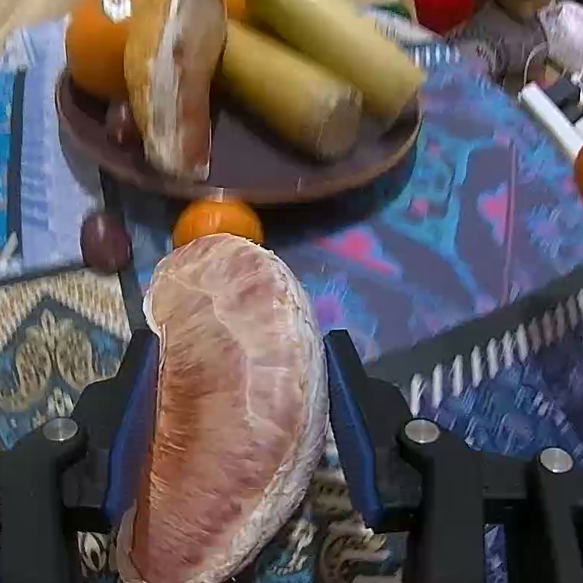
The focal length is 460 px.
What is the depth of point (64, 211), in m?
0.19
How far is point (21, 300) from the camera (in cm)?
16.4
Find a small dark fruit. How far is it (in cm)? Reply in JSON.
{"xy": [106, 248], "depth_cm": 17.2}
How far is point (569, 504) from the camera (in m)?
0.05
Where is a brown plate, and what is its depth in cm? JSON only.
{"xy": [252, 167], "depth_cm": 20.6}
